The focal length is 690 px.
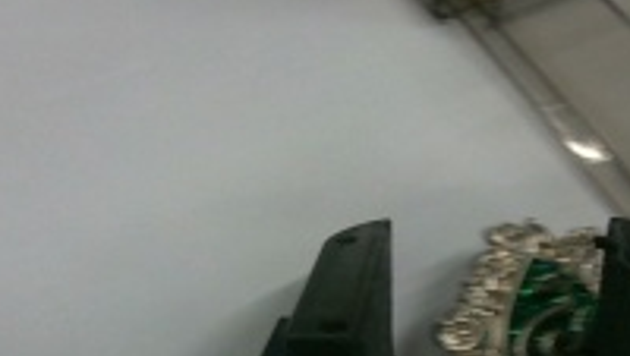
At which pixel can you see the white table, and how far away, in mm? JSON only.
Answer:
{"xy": [4, 114], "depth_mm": 151}

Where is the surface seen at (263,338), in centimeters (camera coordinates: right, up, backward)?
(-0.8, -2.7, -11.6)

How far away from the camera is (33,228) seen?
0.439ft

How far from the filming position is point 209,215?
0.132 m

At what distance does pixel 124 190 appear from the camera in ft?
0.450

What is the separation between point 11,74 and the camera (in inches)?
6.23

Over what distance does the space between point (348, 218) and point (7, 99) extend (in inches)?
2.97

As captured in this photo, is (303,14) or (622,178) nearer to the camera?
(622,178)

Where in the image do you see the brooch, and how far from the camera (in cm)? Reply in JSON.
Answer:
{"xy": [530, 341], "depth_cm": 10.1}

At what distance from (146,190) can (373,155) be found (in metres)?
0.043

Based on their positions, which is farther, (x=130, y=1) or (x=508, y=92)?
(x=130, y=1)

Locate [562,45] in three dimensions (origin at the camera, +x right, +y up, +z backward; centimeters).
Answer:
(4.8, 2.6, -12.9)

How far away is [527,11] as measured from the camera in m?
0.136

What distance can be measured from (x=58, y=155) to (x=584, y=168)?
4.05 inches

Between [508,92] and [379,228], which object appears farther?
[508,92]

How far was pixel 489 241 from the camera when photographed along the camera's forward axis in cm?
11.1

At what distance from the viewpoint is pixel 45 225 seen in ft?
0.439

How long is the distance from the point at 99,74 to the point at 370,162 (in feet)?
0.202

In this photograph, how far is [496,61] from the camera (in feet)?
0.489
